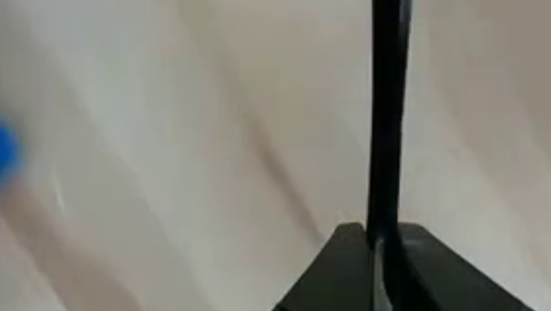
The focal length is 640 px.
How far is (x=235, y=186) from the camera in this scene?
7.48 inches

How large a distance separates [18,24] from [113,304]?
89mm

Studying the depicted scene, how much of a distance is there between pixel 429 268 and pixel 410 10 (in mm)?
100

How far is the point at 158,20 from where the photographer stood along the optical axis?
0.183 metres

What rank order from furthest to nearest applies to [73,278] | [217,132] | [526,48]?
1. [73,278]
2. [217,132]
3. [526,48]

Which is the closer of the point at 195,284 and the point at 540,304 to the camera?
the point at 540,304

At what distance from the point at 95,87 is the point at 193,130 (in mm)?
32

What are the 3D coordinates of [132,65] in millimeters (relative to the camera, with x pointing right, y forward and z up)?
(-40, 188, 26)

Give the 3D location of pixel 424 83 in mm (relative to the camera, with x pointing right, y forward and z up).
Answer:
(41, 172, 20)

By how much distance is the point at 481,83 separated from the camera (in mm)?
169

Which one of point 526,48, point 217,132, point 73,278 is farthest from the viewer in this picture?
point 73,278

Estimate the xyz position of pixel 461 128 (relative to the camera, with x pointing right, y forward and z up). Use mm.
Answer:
(51, 173, 7)

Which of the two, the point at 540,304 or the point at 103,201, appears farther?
the point at 103,201

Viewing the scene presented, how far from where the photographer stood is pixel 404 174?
0.179 meters

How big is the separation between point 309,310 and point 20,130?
15.1cm

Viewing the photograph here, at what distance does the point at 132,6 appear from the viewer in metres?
0.184

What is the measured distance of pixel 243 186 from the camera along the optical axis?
7.46 inches

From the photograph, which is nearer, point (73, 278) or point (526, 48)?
point (526, 48)

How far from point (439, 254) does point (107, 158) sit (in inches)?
5.12

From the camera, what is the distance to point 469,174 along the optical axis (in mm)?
175

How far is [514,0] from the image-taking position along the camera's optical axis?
0.163m

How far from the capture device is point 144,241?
0.656 ft

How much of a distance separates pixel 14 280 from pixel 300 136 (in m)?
0.105
